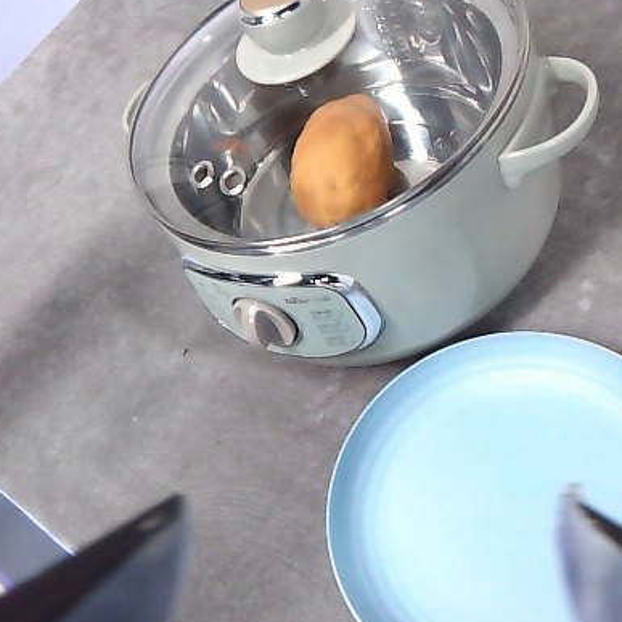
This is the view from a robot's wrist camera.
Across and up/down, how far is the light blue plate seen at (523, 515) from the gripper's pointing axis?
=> right: 0.08m, down: 0.14m
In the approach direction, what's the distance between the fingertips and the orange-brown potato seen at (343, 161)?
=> approximately 0.33m
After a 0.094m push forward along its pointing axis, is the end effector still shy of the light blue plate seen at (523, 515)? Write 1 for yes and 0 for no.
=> 1
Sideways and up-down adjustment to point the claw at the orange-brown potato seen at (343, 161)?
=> left: 0.02m, up: 0.03m
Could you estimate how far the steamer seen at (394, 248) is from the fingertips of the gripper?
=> approximately 0.25m
